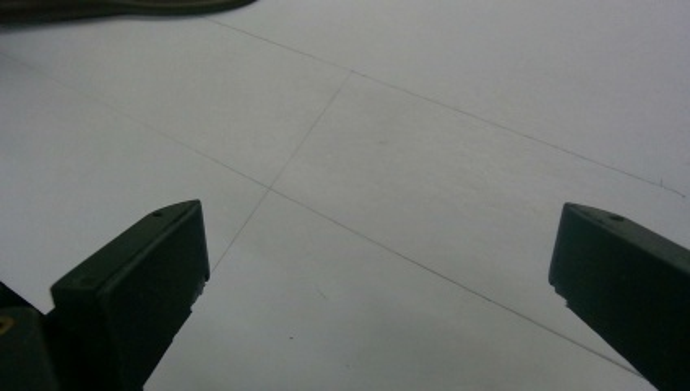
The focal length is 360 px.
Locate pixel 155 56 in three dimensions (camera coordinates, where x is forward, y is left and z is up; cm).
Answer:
(24.2, 13.0, 9.6)

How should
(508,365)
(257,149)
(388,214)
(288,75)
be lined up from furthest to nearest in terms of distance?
(288,75), (257,149), (388,214), (508,365)

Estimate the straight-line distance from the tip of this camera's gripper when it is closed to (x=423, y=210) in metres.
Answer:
0.076

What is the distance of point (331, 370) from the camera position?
153mm

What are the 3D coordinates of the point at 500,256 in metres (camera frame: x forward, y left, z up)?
(0.169, -0.075, -0.029)

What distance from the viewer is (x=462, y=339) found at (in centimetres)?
15.5

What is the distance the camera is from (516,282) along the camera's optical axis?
163 mm

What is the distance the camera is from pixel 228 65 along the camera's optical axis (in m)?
0.233

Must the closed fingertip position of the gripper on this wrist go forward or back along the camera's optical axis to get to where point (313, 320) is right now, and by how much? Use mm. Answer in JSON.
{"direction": "forward", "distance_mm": 50}

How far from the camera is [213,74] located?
0.231 metres

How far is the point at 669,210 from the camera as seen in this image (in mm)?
172

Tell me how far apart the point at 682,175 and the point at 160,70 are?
310 millimetres

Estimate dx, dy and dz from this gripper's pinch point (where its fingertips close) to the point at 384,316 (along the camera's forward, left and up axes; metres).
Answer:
(0.049, -0.010, -0.049)

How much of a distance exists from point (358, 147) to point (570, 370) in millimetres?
143

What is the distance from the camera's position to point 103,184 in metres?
0.202

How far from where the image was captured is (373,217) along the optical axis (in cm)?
18.2

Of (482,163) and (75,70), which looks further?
(75,70)

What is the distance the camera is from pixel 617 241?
75 mm

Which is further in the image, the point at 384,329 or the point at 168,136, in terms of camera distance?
the point at 168,136

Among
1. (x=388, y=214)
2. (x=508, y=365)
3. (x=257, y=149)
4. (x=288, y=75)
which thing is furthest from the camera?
(x=288, y=75)

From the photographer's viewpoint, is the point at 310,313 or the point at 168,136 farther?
the point at 168,136

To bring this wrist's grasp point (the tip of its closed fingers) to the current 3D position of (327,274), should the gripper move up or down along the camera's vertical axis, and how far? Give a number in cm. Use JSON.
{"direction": "down", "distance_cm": 3.2}

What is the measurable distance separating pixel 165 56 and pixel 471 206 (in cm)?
22.2

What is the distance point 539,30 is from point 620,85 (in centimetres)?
6.0

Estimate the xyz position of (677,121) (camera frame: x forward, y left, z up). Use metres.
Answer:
(0.192, -0.182, 0.040)

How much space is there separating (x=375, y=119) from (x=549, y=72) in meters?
0.110

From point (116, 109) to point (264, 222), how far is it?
131 millimetres
